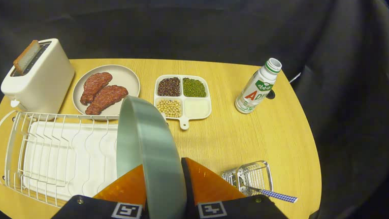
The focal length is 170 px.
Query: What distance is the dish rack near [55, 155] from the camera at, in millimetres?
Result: 277 millimetres.
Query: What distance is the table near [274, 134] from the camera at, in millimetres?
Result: 454 millimetres.
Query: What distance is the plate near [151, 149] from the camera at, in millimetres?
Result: 93 millimetres.
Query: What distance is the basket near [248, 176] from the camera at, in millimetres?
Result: 359 millimetres.
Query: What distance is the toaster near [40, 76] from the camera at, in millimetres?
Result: 250 millimetres.
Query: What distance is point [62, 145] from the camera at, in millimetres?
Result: 296 millimetres.
